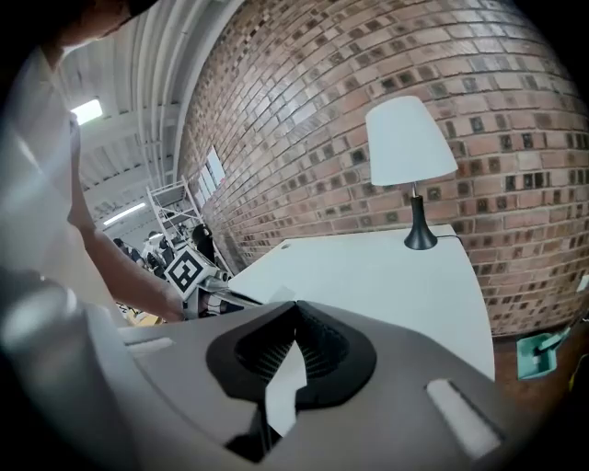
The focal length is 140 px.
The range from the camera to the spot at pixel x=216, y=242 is 81.8 in.
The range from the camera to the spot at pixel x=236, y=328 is 2.4 in.
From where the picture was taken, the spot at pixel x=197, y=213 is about 76.6 in away.
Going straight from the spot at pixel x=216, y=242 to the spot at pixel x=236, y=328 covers 93.7 in.
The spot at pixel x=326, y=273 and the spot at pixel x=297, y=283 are 3.6 in apart.
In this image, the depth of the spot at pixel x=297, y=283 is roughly 15.9 in.
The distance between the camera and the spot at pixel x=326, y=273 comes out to 15.6 in.
